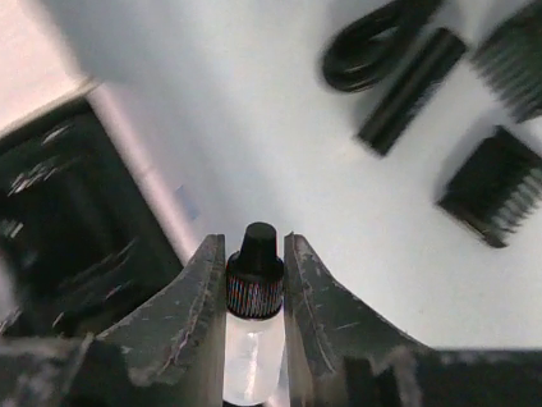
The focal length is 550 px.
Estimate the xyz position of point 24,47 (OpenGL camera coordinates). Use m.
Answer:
(-0.097, 0.061, -0.211)

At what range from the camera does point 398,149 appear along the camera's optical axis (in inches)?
10.75

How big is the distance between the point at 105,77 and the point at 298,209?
11.6 centimetres

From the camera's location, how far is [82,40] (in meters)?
0.27

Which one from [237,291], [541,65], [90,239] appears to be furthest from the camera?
[541,65]

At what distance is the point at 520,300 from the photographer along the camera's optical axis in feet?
0.93

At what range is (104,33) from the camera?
0.27 metres

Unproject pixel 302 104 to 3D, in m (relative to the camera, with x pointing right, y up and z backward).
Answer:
(0.015, 0.049, -0.270)

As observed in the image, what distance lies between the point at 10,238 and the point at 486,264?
22.8cm

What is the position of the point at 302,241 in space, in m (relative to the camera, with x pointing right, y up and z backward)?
(0.008, -0.009, -0.138)

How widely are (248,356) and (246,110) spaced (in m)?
0.15

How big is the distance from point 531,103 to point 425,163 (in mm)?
57

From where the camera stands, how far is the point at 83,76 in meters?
0.21

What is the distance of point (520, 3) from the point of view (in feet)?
0.86

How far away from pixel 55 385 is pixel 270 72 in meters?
0.25

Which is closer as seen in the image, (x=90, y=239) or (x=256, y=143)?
(x=90, y=239)

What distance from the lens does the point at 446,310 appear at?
0.936 ft

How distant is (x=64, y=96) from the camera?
0.697 feet

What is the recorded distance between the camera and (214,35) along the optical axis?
10.46 inches

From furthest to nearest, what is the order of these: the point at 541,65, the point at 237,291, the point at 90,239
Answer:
the point at 541,65 > the point at 90,239 > the point at 237,291

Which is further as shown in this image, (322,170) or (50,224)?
(322,170)

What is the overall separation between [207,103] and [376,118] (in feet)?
0.27

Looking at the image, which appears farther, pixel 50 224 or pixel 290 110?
pixel 290 110
